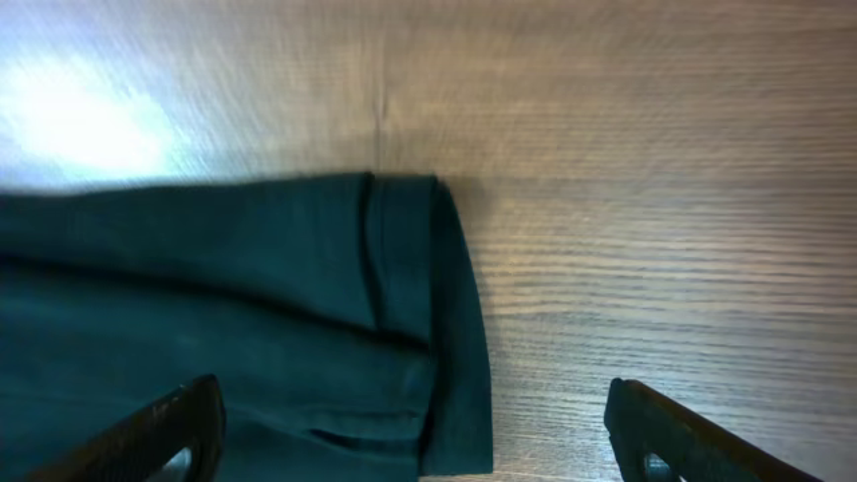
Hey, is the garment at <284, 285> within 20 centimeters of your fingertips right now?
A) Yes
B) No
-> A)
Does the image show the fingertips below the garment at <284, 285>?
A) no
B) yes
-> B)
